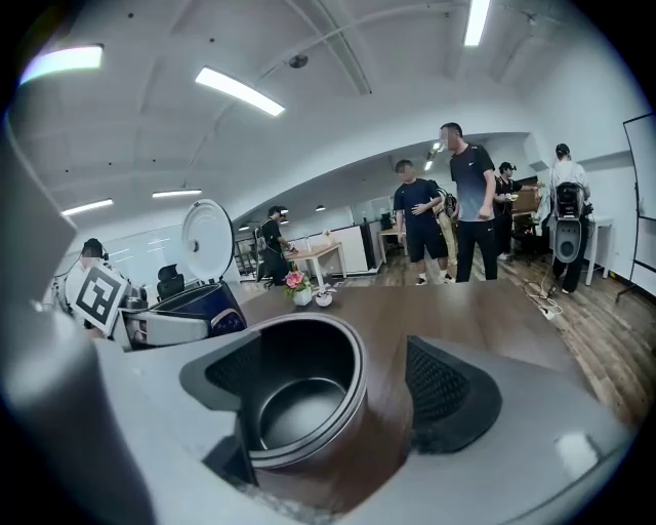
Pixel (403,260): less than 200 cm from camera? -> no
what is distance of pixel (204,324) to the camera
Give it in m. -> 0.153 m.
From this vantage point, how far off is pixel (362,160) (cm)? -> I'd say 243.9 cm.
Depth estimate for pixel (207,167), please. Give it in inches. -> Roughly 127.5 in from the viewpoint.
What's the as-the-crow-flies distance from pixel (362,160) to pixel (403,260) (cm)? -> 221.1 cm or so.
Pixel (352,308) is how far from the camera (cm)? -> Approximately 51.8 cm.
